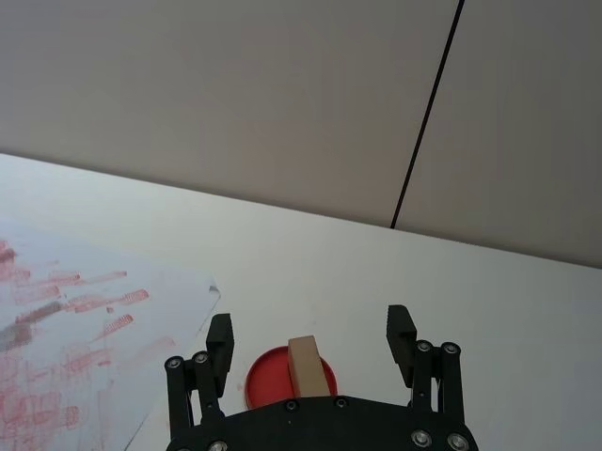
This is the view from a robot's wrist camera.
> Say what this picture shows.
A black two-fingered gripper is over a white surface with a tan block on a red round object, a paper with coloured smears to the left, and a plain pale wall behind.
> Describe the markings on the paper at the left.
It has reddish streaks and smudges, along with a few grey ones.
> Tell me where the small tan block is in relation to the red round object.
On top of it
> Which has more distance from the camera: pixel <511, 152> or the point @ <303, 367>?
Pixel <511, 152>
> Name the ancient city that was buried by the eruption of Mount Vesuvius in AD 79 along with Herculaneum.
Pompeii
